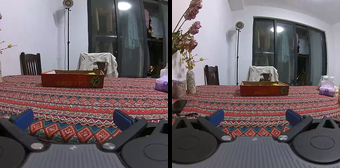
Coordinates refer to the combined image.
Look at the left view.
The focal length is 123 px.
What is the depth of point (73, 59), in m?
2.293
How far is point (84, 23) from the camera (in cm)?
213.7
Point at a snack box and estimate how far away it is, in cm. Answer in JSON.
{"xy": [72, 80], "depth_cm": 61.8}
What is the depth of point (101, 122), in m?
0.272
